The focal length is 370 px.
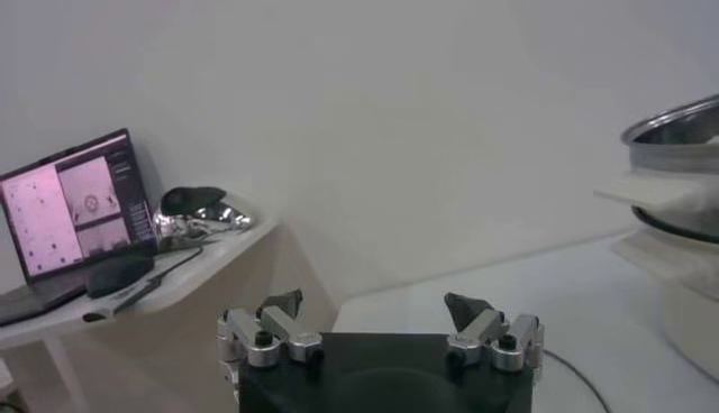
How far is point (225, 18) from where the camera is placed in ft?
2.20

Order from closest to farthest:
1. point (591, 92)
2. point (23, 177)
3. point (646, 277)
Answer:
1. point (646, 277)
2. point (591, 92)
3. point (23, 177)

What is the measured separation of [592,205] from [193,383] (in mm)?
920

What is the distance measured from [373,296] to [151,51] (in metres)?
0.64

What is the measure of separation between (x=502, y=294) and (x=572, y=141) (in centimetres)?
28.8

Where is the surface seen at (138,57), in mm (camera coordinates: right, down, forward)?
(-434, -293, 713)

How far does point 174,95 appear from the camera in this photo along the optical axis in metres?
0.72

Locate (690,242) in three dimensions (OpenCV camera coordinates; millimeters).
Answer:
(249, 26, 277)

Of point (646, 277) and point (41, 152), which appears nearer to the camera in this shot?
point (646, 277)

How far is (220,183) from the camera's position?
29.22 inches

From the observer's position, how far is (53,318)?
0.46 m

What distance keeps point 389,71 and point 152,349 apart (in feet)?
2.65

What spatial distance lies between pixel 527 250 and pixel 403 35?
0.44 metres

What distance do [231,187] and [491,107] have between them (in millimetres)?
513

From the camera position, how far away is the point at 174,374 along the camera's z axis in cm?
85.6

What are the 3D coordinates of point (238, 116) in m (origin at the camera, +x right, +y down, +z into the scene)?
(-0.235, -0.176, 0.707)

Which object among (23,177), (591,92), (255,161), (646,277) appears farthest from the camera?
(23,177)

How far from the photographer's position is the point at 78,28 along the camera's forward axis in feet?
2.37

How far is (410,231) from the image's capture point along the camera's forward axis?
705 mm

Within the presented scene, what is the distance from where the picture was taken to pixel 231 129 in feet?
2.34

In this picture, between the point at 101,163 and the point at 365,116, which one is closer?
the point at 365,116

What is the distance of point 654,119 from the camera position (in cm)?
38.0

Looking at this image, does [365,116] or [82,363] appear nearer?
[365,116]
